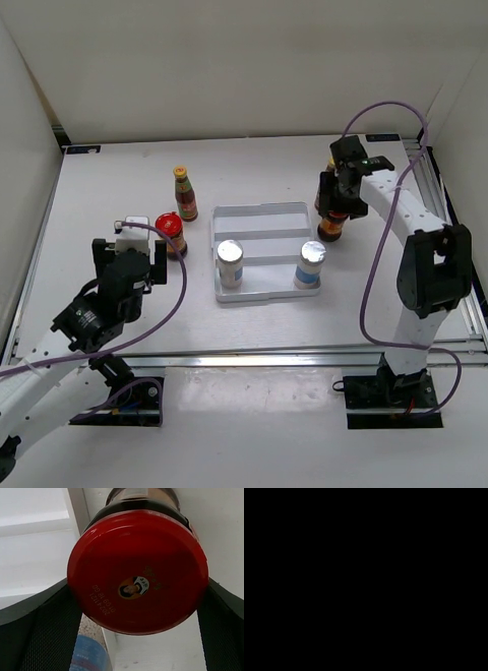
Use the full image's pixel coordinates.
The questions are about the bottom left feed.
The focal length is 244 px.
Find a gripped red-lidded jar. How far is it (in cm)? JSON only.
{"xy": [137, 552], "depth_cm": 10.4}
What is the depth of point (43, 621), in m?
0.088
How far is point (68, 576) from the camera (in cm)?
11.2
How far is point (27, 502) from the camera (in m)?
0.225
